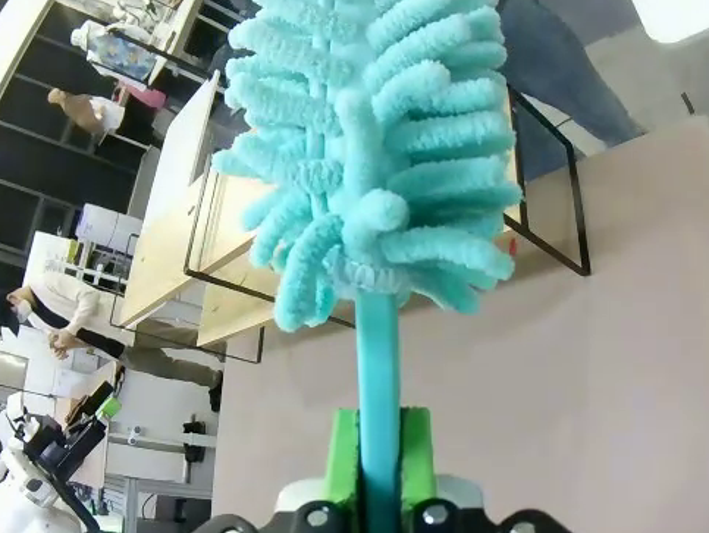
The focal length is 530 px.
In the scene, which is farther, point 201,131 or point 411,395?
point 201,131

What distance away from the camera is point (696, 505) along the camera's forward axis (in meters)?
0.434

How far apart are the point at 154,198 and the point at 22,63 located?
4698mm

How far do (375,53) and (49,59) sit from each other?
701.4 cm

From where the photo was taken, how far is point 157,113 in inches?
229.65

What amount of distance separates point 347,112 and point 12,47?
22.835 feet

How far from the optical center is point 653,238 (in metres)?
0.570

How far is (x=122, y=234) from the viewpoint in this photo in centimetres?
525.7

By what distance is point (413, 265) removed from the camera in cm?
11.5

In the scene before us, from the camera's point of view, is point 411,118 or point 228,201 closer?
point 411,118

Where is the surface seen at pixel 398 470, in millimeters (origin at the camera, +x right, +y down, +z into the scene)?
(10, 48, 118)

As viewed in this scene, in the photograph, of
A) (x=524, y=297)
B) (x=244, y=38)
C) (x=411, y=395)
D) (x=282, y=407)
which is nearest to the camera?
(x=244, y=38)

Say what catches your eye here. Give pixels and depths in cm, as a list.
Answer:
- teal duster (375, 132): 10.7 cm

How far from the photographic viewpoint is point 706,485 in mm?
434

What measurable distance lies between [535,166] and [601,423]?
0.377 m

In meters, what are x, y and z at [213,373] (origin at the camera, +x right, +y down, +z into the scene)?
(-0.890, 0.664, 3.214)

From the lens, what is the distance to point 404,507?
10.4cm

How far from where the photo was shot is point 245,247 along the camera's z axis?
0.635 meters
